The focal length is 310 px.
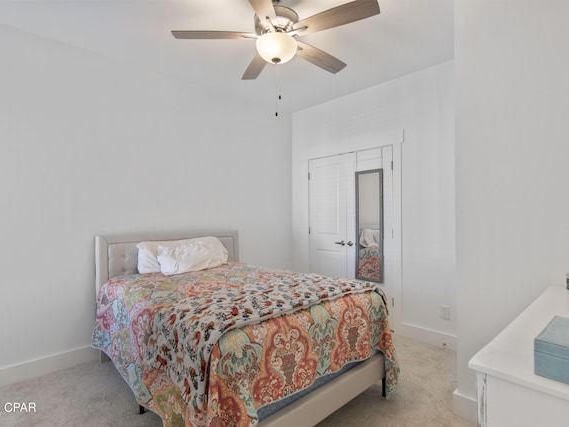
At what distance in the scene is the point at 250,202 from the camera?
406 centimetres

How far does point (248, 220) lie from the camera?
159 inches

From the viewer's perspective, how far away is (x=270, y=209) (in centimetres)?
428

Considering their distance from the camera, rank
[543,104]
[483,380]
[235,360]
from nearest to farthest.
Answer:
1. [483,380]
2. [235,360]
3. [543,104]

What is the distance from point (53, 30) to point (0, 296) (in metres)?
2.12

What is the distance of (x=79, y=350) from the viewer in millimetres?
2716

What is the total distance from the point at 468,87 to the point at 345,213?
6.99 ft

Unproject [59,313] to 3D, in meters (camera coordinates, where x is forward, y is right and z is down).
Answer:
(2.65, -1.90, 0.84)

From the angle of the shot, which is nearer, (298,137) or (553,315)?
(553,315)

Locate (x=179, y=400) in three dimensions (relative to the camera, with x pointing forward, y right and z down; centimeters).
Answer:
(154, -52, 92)

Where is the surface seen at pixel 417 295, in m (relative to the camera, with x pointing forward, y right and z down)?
(3.25, 1.37, 0.85)

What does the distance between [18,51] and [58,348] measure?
2.43 metres

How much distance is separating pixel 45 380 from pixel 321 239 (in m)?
3.07

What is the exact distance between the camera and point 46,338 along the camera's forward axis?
2577mm

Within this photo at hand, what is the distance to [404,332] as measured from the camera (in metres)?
3.32

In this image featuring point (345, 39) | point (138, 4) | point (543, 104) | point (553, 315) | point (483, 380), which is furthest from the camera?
point (345, 39)

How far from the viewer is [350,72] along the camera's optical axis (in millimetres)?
3233

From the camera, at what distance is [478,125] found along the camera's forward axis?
1.88 m

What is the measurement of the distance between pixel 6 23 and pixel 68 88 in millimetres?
551

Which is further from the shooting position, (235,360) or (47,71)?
(47,71)

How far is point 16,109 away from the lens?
2.46 metres

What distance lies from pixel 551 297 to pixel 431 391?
1.23m

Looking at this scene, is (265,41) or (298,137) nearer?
(265,41)
